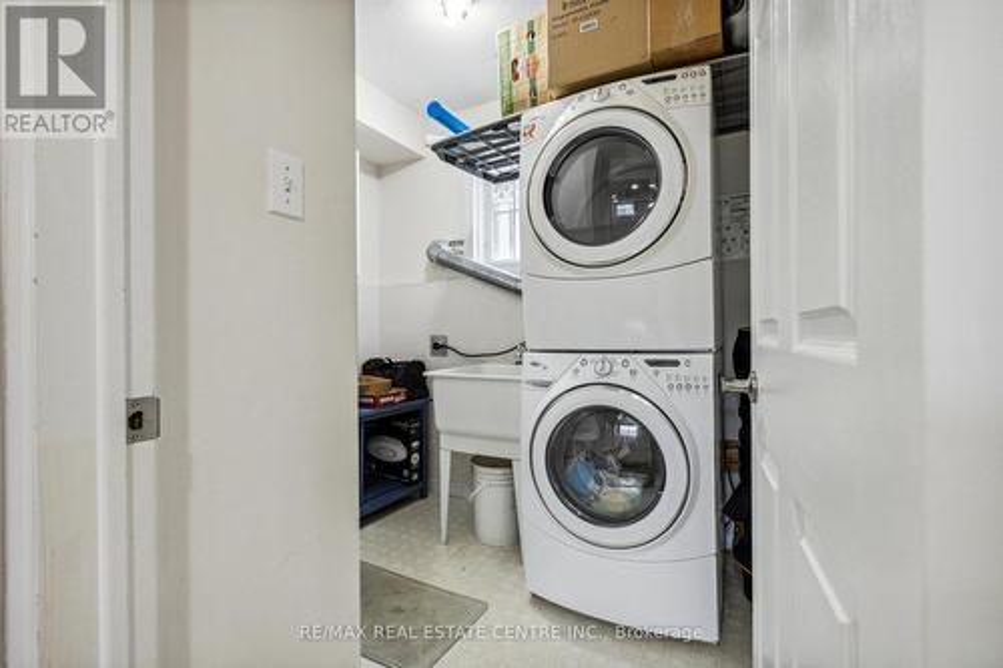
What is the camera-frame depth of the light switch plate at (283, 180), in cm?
75.7
